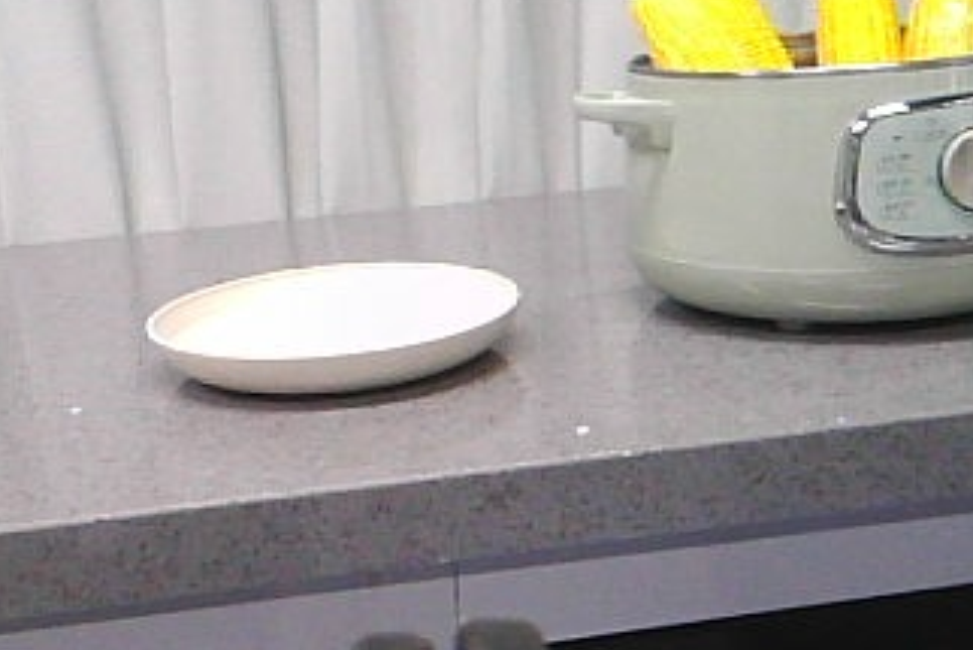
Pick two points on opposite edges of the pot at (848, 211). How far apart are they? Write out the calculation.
Actual size ≈ 12.1 cm
Endpoints: (842, 69), (854, 319)
Size in pixels = √((854 − 842)² + (319 − 69)²) = 250 px
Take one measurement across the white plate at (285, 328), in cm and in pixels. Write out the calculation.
Actual size ≈ 18.8 cm
Endpoints: (146, 328), (506, 328)
Size in pixels = 506 − 146 = 360 px
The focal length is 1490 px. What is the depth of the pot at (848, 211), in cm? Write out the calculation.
Depth = focal length × actual size ÷ size in pixels = 1490 × 12.1 ÷ 250 = 72.1 cm
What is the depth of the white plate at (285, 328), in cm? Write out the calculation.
Depth = focal length × actual size ÷ size in pixels = 1490 × 18.8 ÷ 360 = 77.8 cm
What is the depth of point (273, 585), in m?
0.614
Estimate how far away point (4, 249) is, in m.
1.173
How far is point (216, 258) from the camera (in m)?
1.080
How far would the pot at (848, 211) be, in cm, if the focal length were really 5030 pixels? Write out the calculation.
Depth = focal length × actual size ÷ size in pixels = 5030 × 12.1 ÷ 250 = 243.5 cm
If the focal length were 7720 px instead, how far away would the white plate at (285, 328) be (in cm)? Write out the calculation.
Depth = focal length × actual size ÷ size in pixels = 7720 × 18.8 ÷ 360 = 403.2 cm
